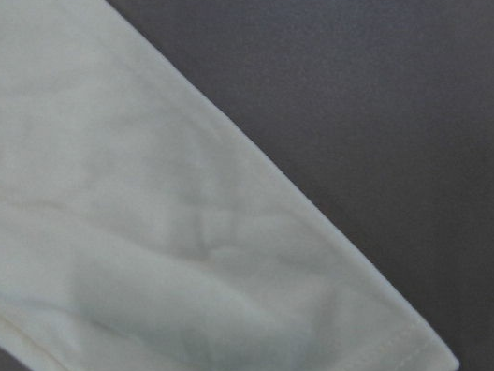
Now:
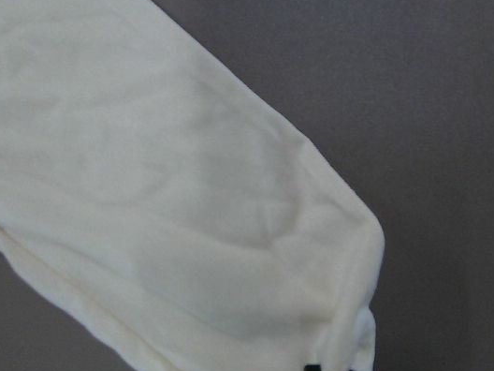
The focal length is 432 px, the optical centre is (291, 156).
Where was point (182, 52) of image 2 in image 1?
[119, 37]
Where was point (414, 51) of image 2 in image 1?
[372, 37]
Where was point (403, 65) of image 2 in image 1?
[362, 52]
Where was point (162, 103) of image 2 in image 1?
[95, 93]
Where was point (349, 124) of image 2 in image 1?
[303, 116]
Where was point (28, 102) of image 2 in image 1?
out of view
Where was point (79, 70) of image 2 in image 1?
[2, 56]
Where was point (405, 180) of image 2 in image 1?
[365, 177]
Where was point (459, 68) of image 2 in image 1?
[422, 56]
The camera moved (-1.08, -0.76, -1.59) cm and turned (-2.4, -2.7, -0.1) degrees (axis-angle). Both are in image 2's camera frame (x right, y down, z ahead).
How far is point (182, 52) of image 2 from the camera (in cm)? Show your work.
In image 1: (119, 37)
Lens distortion: small
Corrected for the turn = (119, 37) rotated by (2.4, 2.7, 0.1) degrees = (140, 19)
Parallax in x = 140 - 182 = -42 px
Pixels from centre = 140 - 291 = -151 px
Depth = (focal length × move right - pixels from centre × move ahead) / parallax = (432 × (-1.08) - (-151) × (-1.59)) / (-42) = (-466.56 - 240.09) / (-42) = -706.65 / (-42) = 16.8 cm
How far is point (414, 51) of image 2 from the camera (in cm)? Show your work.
In image 1: (372, 37)
Lens distortion: small
Corrected for the turn = (372, 37) rotated by (2.4, 2.7, 0.1) degrees = (395, 16)
Parallax in y = 16 - 51 = -35 px
Pixels from centre = 16 - 156 = -140 px
Depth = (focal length × move down - pixels from centre × move ahead) / parallax = (432 × (-0.76) - (-140) × (-1.59)) / (-35) = (-328.32 - 222.6) / (-35) = -550.92 / (-35) = 15.7 cm
